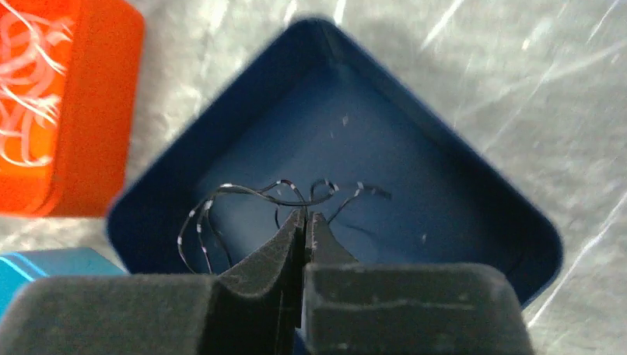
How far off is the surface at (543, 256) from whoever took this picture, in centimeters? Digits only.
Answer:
15.3
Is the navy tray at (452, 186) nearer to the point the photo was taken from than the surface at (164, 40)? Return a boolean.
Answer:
true
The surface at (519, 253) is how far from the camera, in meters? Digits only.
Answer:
0.191
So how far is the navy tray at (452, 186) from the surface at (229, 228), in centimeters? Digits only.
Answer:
15.4
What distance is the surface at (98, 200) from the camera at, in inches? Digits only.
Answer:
10.0
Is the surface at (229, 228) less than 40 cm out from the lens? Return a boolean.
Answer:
true
